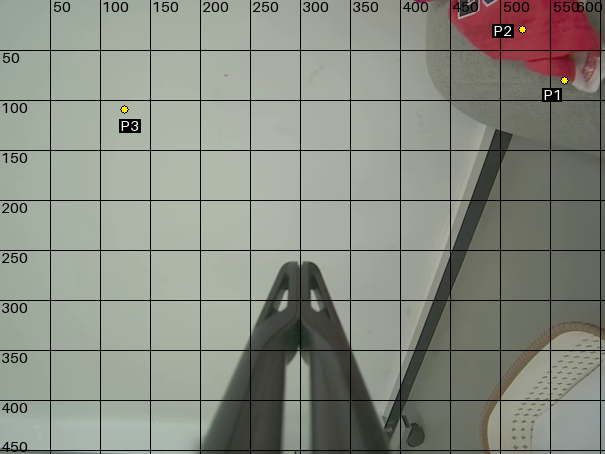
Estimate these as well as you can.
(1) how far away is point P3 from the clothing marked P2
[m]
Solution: 0.622 m
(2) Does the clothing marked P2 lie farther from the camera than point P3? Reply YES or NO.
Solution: NO
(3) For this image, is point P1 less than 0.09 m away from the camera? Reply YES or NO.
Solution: NO
